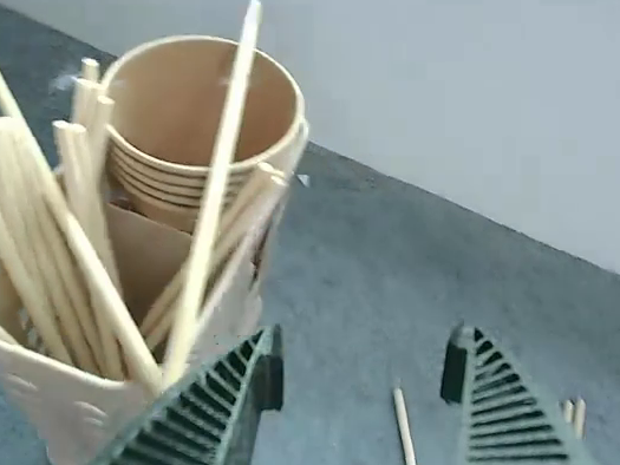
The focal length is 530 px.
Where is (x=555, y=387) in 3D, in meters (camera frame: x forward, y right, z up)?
(0.357, 0.166, -0.105)

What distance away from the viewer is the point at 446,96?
0.40m

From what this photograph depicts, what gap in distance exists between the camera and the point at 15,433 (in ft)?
0.93

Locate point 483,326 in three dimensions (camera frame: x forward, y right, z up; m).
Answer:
(0.377, 0.124, -0.067)

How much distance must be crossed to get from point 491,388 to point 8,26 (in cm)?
53.7

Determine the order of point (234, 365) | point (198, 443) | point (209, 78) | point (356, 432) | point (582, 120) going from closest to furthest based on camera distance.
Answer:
1. point (198, 443)
2. point (234, 365)
3. point (209, 78)
4. point (356, 432)
5. point (582, 120)

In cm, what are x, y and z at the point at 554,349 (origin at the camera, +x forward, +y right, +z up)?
(37.5, 17.4, -8.4)

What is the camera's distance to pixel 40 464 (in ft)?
0.91

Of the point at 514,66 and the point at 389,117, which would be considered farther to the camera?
the point at 389,117

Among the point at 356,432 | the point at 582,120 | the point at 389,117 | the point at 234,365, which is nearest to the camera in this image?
the point at 234,365

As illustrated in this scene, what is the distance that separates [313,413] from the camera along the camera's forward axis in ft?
1.04

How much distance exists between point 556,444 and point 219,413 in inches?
2.22

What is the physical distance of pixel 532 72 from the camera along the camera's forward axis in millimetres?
358

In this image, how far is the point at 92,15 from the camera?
484mm

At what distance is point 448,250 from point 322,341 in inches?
5.26

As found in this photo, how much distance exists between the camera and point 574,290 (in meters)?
0.41

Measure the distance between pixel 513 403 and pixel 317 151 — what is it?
1.244 ft

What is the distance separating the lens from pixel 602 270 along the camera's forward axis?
43.3 centimetres

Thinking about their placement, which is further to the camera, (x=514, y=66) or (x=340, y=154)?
(x=340, y=154)

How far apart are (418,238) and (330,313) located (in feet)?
0.34

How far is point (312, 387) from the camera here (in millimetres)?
327

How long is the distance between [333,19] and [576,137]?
19.5 centimetres

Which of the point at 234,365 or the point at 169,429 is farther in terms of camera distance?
the point at 234,365
